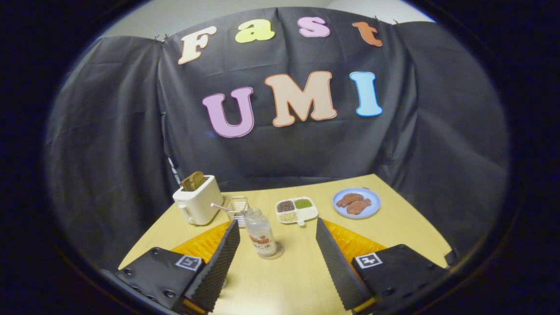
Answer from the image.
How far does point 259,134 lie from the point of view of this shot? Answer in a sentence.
In this image, the depth of point 259,134 is roughly 86.5 cm.
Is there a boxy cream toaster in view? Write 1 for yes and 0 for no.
1
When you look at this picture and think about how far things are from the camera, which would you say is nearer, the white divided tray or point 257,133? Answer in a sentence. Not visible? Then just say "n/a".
Weighing the white divided tray against point 257,133 for camera distance, the nearer is the white divided tray.
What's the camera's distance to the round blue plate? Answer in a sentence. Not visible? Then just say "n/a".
As far as I can tell, the round blue plate is 56.6 cm from the camera.
